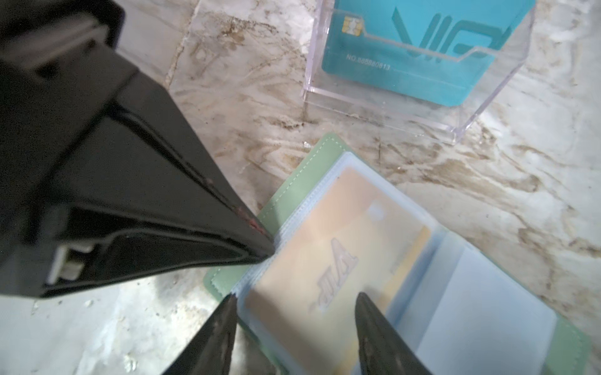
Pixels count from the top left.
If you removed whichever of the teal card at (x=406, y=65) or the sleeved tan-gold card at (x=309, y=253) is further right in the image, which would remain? The sleeved tan-gold card.
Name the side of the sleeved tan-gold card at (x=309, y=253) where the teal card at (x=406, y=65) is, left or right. Right.
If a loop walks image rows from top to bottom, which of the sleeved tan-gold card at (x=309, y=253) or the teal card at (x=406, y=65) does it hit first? The teal card.
